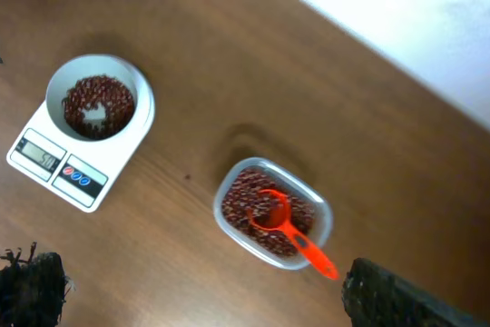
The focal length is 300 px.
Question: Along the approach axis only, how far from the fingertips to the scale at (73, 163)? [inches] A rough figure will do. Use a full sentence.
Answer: Measured along the approach axis, the fingertips are short of the scale at (73, 163) by 13 inches.

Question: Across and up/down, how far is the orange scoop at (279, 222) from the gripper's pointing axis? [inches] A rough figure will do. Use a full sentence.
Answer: The in-plane displacement from the gripper axis to the orange scoop at (279, 222) amounts to 4 inches to the right and 7 inches down.

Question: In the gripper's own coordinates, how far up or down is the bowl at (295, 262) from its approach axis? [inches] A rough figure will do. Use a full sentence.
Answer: The up/down offset of the bowl at (295, 262) from the tool axis, in the tool frame, is 9 inches down.

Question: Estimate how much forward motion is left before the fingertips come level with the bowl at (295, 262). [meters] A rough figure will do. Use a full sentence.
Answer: Along where the gripper points, the separation between its tips and the bowl at (295, 262) is 0.24 meters.

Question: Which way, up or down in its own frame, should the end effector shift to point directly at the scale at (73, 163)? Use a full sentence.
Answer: In the gripper's frame, the vertical direction toward the scale at (73, 163) is down.

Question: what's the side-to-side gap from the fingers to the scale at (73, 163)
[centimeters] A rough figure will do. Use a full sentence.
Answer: For the fingers to line up with the scale at (73, 163), the hand should shift 20 centimeters to the left.

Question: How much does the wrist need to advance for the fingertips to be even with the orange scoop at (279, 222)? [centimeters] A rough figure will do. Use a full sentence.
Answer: The fingertips would draw level with the orange scoop at (279, 222) after a forward move of 28 centimeters.

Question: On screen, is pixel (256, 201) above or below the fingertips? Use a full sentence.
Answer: In the 2D image, pixel (256, 201) is above the fingertips.

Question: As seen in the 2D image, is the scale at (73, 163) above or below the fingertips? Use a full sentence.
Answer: In the 2D image, the scale at (73, 163) is above the fingertips.

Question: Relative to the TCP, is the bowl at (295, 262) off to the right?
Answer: yes

